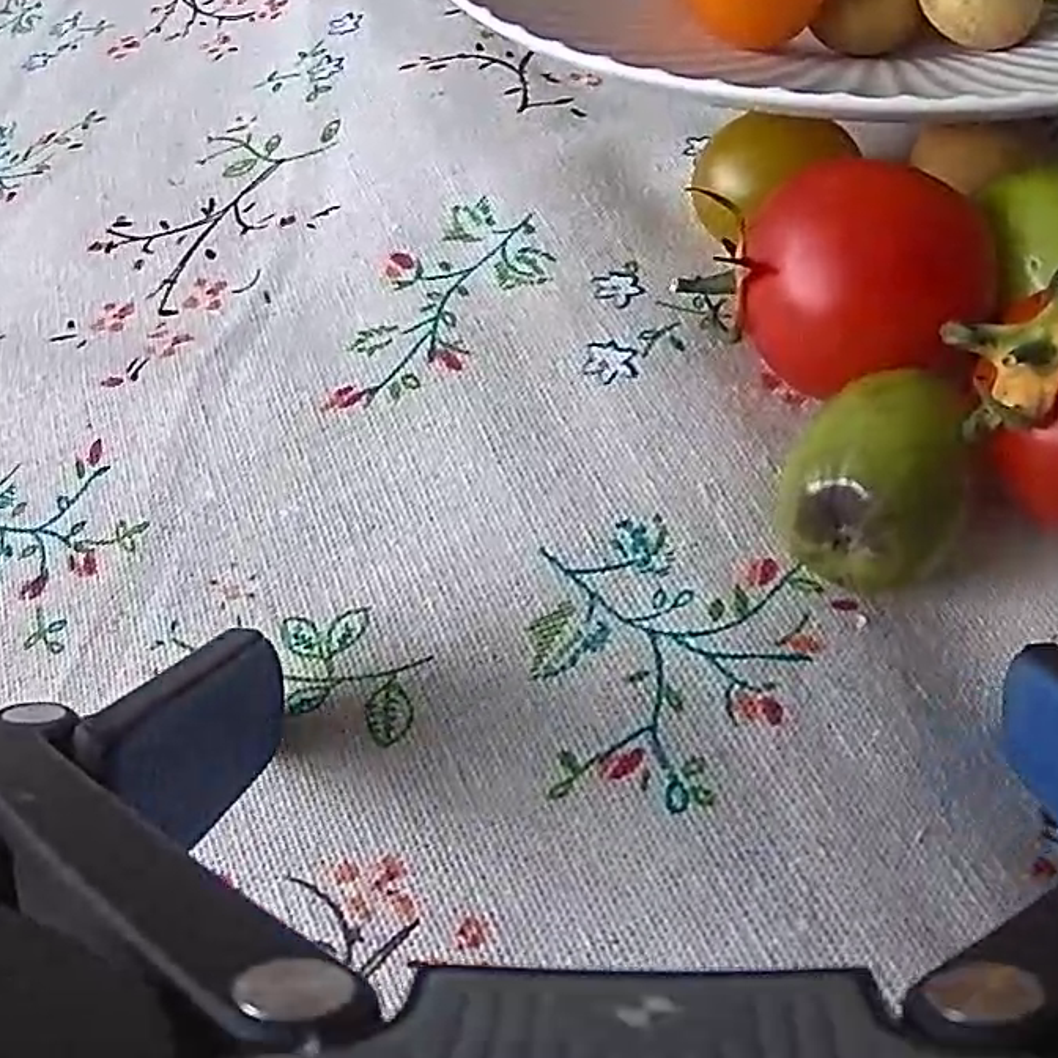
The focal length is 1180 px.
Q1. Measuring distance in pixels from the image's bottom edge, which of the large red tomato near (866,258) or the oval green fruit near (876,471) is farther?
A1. the large red tomato

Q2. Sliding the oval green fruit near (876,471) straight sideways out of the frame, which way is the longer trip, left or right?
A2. left

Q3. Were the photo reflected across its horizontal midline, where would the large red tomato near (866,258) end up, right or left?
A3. right

